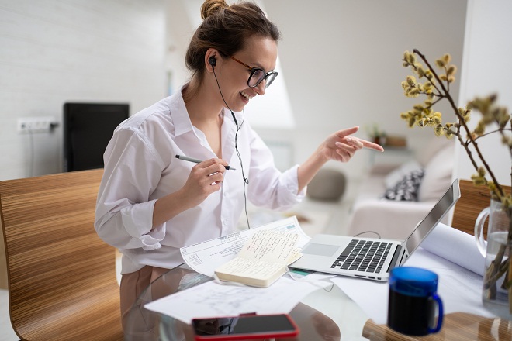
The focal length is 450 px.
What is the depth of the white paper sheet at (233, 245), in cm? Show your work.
Edges: (186, 264), (303, 231)
True span: about 31.1 cm
Span in the image = sqrt((303 - 186)^2 + (264 - 231)^2) = 122 px
Distance from the camera = focal length * true span / span in the image = 450 * 31.1 / 122 = 114.7 cm
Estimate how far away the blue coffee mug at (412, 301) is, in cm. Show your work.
Edges: (415, 266), (415, 336)
True span: about 11.6 cm
Span in the image = 336 - 266 = 70 px
Distance from the camera = focal length * true span / span in the image = 450 * 11.6 / 70 = 74.6 cm
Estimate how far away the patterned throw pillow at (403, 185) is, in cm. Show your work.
Edges: (383, 197), (423, 169)
True span: about 37.7 cm
Span in the image = sqrt((423 - 383)^2 + (197 - 169)^2) = 49 px
Distance from the camera = focal length * true span / span in the image = 450 * 37.7 / 49 = 346.2 cm
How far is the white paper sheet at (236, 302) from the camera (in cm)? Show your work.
Edges: (144, 306), (325, 286)
True span: about 35.0 cm
Span in the image = sqrt((325 - 144)^2 + (306 - 286)^2) = 182 px
Distance from the camera = focal length * true span / span in the image = 450 * 35.0 / 182 = 86.5 cm
